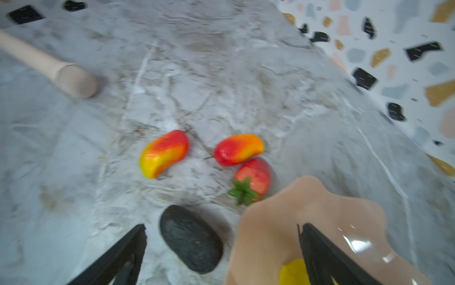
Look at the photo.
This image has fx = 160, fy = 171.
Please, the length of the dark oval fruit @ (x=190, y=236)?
90 mm

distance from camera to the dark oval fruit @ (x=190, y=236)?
198 mm

